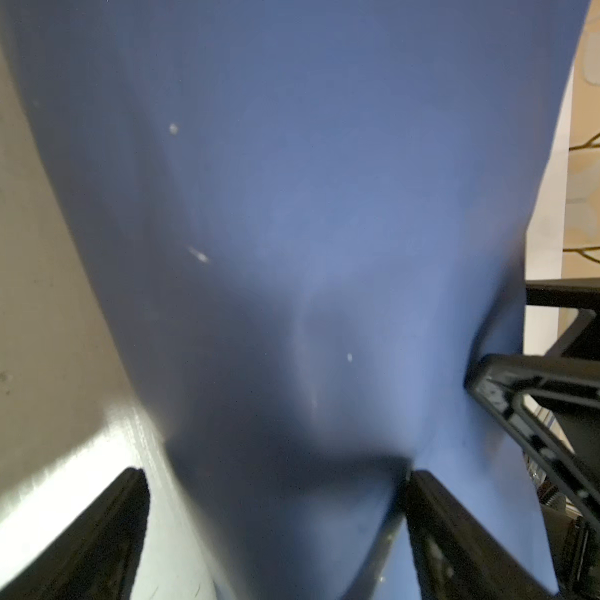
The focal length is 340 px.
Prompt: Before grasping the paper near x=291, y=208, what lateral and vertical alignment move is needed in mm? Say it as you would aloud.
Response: right: two millimetres, up: seventy-six millimetres

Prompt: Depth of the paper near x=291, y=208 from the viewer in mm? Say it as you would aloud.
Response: fifty-two millimetres

